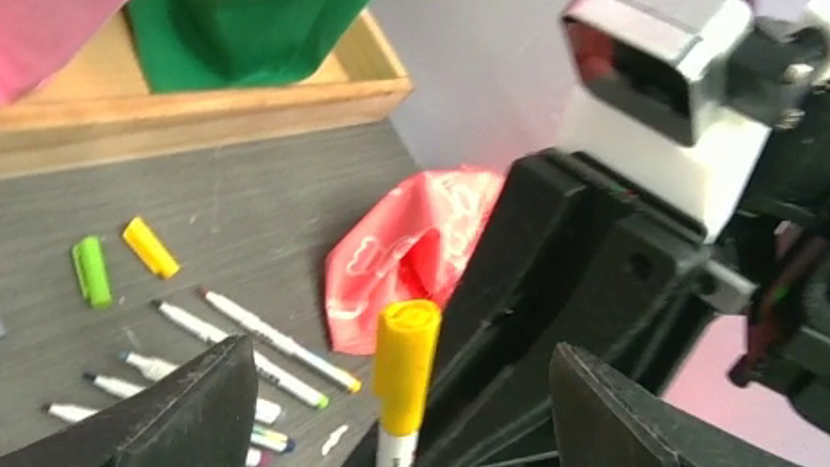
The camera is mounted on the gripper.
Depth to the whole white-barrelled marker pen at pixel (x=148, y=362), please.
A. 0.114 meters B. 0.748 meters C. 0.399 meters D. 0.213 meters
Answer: C
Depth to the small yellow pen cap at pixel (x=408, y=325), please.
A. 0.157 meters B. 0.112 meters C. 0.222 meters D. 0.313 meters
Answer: A
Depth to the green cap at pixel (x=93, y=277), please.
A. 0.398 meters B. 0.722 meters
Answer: A
